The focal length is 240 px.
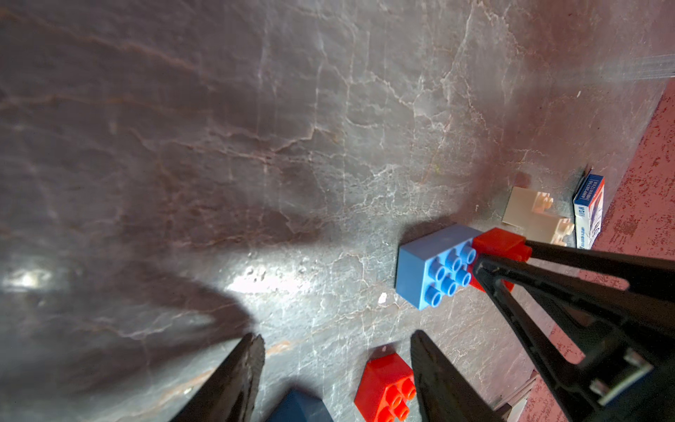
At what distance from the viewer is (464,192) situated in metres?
0.171

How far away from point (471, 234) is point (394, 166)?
7.8 centimetres

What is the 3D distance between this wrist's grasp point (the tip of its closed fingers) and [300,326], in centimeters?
3.0

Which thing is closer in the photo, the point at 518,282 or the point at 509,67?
the point at 518,282

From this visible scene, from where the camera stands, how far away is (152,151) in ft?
0.225

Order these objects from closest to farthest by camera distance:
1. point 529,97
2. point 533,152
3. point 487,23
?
point 487,23, point 529,97, point 533,152

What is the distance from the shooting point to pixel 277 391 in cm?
12.2

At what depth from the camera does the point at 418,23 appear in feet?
0.353

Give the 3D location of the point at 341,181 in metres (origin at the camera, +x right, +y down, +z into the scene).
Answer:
(0.003, -0.012, 0.108)

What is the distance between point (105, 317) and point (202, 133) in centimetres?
6.1

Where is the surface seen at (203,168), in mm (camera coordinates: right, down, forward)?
(-43, -13, 77)

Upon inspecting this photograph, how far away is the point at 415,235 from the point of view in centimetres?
15.1

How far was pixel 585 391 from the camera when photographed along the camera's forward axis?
0.107 metres

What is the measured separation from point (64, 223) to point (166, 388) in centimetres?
6.6

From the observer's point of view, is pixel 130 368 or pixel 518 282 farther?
pixel 518 282

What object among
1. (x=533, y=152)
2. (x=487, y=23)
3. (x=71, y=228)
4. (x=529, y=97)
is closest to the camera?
(x=71, y=228)

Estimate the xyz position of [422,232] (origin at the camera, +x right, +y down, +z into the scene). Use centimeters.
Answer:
(5.7, 1.4, 15.5)

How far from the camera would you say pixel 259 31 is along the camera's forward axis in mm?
75

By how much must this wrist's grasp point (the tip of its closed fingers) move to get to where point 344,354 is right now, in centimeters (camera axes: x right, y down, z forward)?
(0.5, 3.1, 4.9)

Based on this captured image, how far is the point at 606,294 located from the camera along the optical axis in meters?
0.103

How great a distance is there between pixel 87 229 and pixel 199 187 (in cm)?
2.9

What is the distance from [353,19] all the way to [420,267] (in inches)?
4.49

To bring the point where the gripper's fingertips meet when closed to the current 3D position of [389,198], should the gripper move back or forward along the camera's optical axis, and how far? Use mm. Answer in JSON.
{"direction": "forward", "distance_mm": 33}

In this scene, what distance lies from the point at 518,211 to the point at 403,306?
0.452 feet

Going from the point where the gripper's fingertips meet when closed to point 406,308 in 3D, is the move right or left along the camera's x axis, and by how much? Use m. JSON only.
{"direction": "right", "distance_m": 0.051}

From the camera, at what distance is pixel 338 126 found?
3.92 inches

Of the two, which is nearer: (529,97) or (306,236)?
(306,236)
